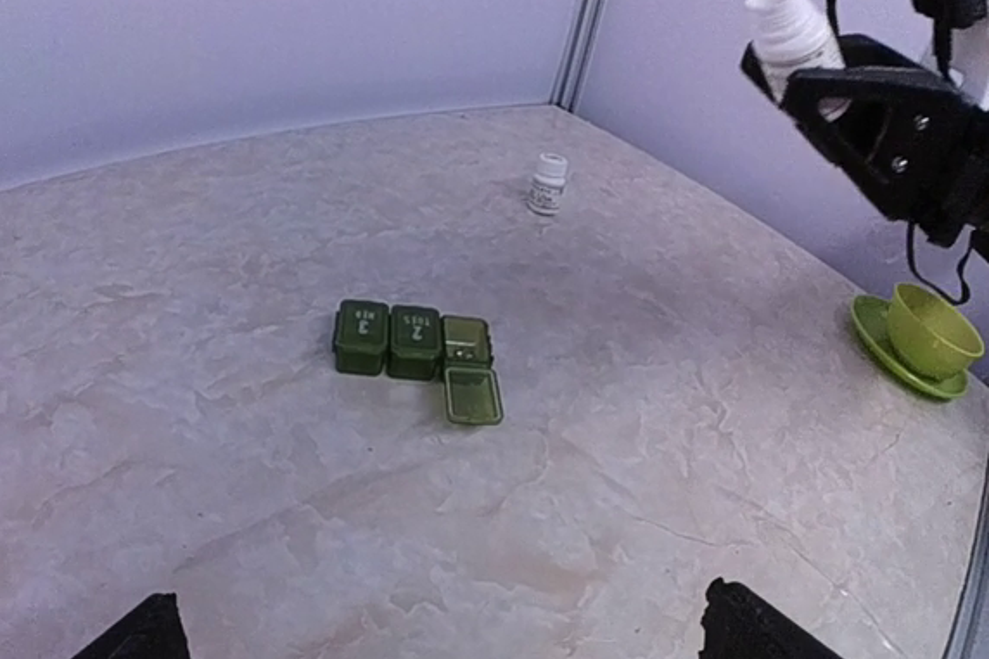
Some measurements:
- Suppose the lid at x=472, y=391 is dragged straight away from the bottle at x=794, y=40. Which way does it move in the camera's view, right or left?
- left
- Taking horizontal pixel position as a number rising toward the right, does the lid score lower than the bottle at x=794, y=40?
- yes
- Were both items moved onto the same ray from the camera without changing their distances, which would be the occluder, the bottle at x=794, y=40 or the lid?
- the bottle
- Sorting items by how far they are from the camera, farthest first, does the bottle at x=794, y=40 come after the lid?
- yes
